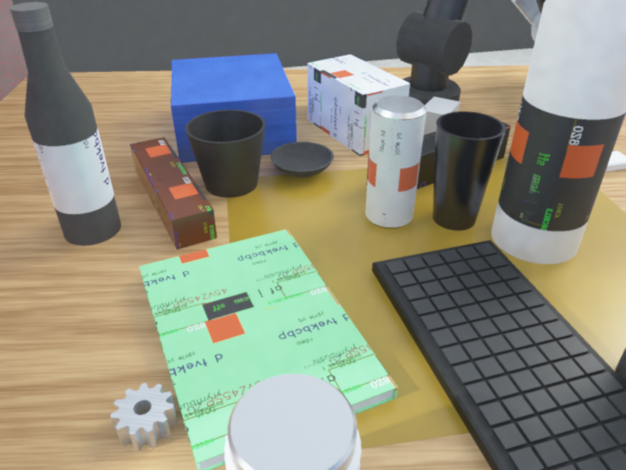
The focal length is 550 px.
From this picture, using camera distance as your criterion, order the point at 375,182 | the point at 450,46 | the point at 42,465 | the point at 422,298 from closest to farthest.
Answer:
the point at 42,465, the point at 422,298, the point at 375,182, the point at 450,46

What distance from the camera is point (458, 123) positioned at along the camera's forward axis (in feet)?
1.91

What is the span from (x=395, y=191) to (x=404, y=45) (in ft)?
1.12

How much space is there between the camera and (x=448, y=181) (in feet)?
1.85

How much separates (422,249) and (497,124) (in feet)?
0.49

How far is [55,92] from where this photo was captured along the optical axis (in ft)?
1.61

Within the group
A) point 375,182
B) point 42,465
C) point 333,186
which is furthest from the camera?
point 333,186

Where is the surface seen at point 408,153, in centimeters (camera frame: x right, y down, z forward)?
(9.5, -8.1, 54.4)

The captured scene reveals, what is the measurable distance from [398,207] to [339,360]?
8.17 inches

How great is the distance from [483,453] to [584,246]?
29.3cm

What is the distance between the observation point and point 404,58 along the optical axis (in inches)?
32.72

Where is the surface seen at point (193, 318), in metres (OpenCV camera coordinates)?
(-0.102, 0.071, 0.470)

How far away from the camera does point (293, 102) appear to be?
2.311ft

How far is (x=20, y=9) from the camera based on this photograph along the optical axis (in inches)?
17.97

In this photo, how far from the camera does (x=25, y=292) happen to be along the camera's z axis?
517 mm

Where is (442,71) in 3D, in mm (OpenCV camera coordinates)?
(188, -237, 799)

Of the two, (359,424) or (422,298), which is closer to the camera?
(359,424)

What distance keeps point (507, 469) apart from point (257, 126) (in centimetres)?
45.4

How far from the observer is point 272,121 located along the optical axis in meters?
0.71

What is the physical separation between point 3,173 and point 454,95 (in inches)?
24.99

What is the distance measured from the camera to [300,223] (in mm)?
609

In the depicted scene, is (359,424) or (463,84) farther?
(463,84)

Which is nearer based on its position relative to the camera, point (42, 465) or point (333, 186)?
point (42, 465)
